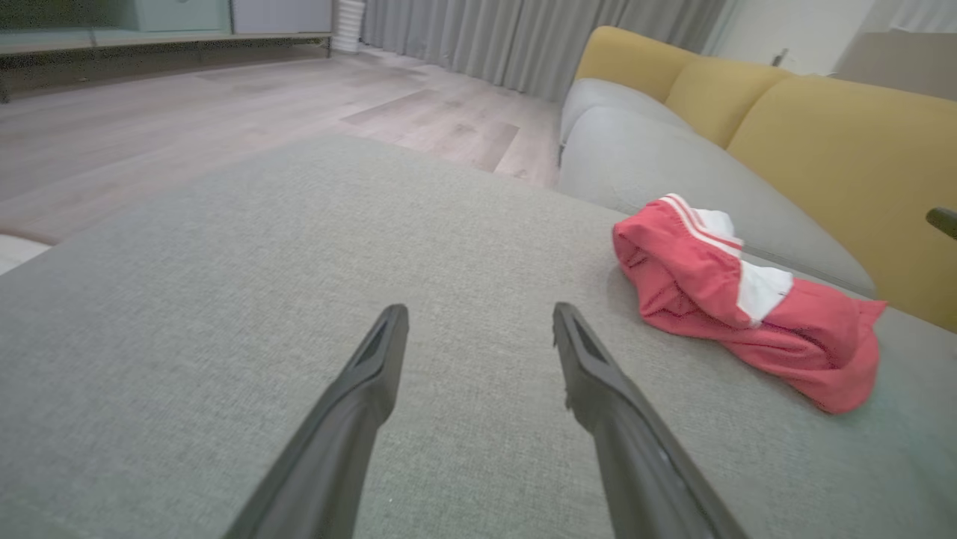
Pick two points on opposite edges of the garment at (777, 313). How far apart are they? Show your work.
Physical size ~ 21.9 cm
Endpoints: (612, 232), (878, 363)
Apparent size = sqrt((878 - 612)**2 + (363 - 232)**2) = 297 px
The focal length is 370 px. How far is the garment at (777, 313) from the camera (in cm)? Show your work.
Distance = focal length * physical size / apparent size = 370 * 21.9 / 297 = 27.3 cm
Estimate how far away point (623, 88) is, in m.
2.180
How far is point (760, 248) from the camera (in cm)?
62.2
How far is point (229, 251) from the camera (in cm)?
24.3
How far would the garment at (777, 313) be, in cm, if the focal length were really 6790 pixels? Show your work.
Distance = focal length * physical size / apparent size = 6790 * 21.9 / 297 = 500.7 cm
